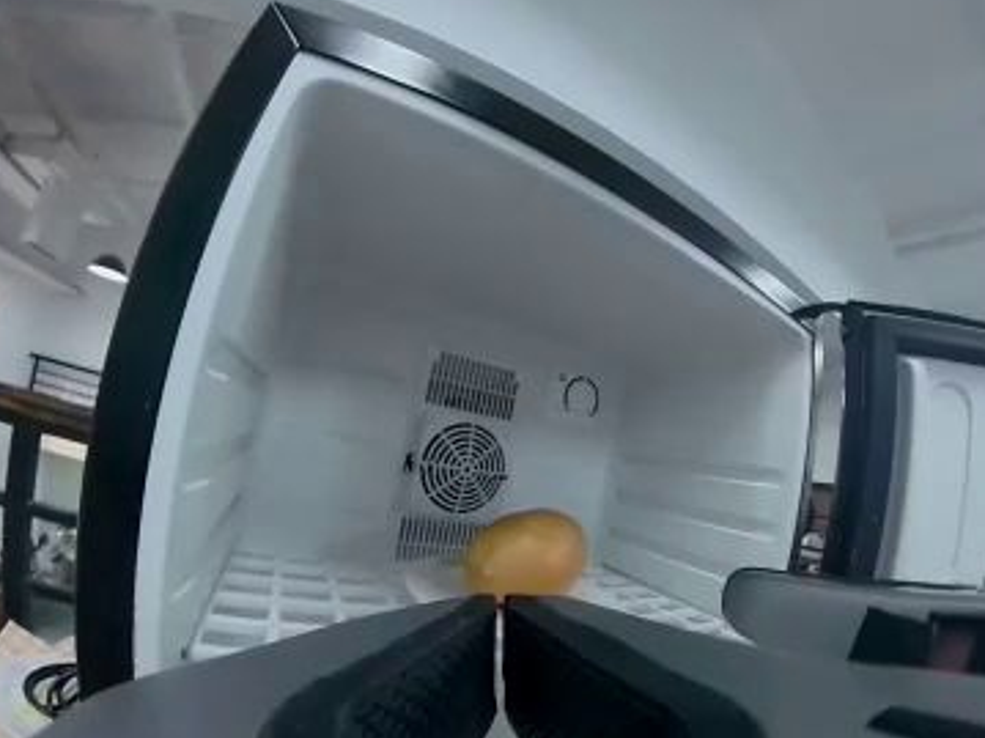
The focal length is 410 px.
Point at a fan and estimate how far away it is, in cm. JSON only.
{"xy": [462, 459], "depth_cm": 37.4}
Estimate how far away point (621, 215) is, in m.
0.195
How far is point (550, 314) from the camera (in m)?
0.341
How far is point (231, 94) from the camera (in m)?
0.116
